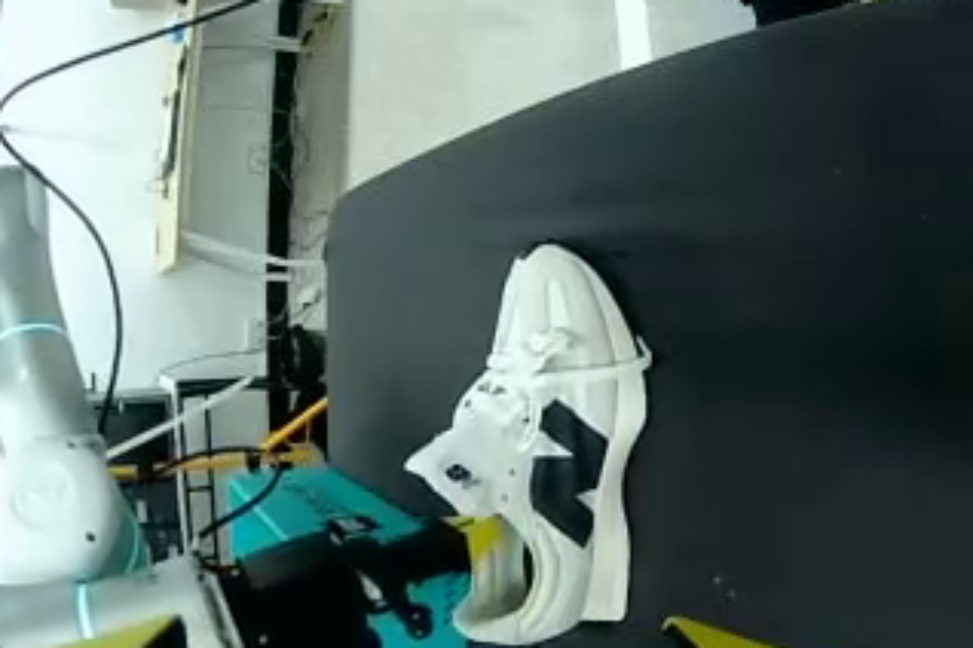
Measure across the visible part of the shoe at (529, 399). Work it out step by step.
Real size ~ 28.0 cm
Endpoints: (507, 644), (544, 245)
Size in the image = sqrt((544 - 507)**2 + (644 - 245)**2) = 401 px
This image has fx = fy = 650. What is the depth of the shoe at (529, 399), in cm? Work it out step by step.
Depth = focal length * real size / size in the image = 650 * 28.0 / 401 = 45.4 cm
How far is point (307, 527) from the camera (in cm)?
69.6
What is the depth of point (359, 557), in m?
0.383
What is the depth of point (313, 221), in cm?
310.2
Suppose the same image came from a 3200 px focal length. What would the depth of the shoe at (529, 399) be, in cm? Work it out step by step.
Depth = focal length * real size / size in the image = 3200 * 28.0 / 401 = 223.4 cm
